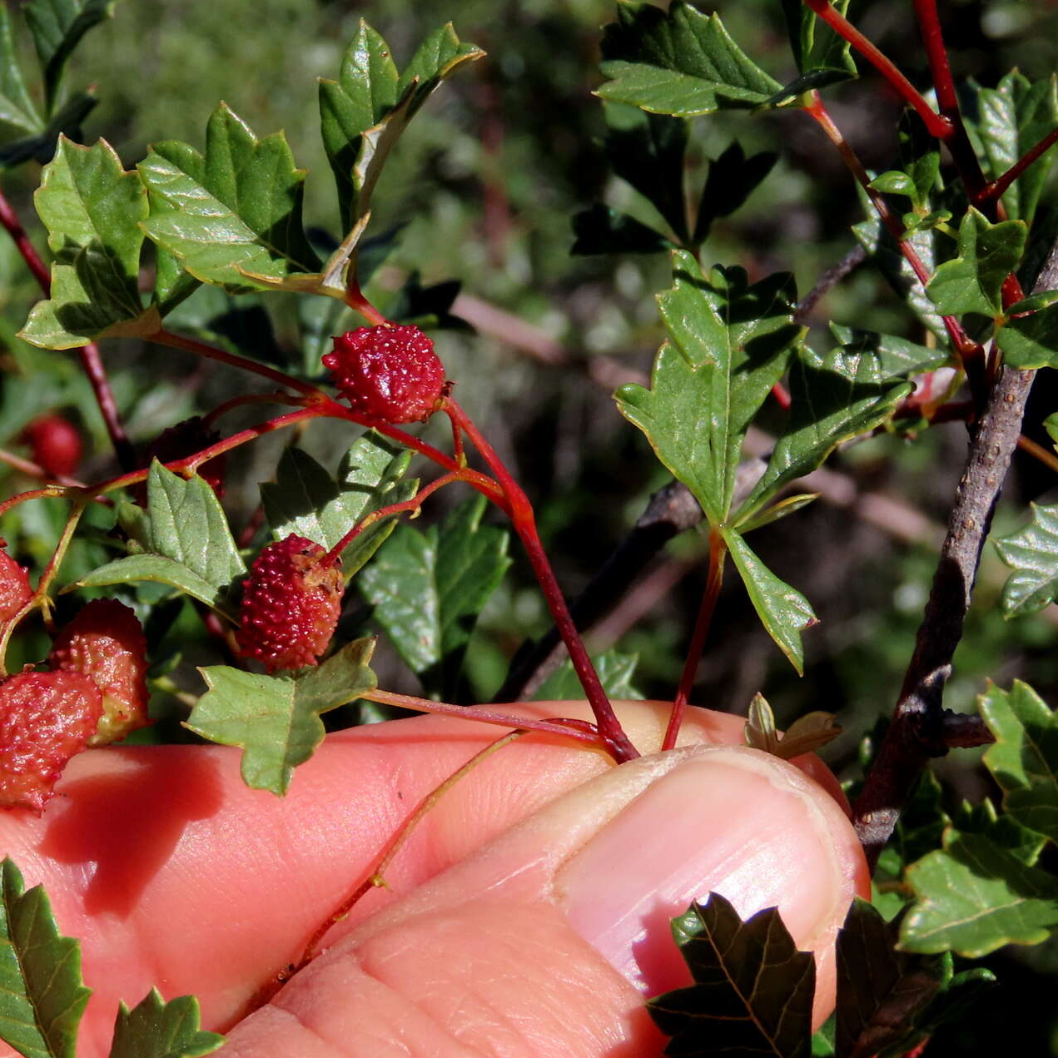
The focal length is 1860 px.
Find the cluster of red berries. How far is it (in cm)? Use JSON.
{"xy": [28, 697], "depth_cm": 11.6}
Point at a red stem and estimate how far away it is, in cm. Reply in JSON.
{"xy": [697, 639], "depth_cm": 11.3}
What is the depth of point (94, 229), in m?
0.111
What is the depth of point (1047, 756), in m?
0.101
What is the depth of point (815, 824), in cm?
12.0
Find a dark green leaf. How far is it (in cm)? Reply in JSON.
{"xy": [280, 712], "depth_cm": 10.6}
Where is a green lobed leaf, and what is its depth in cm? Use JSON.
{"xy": [712, 375], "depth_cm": 11.3}
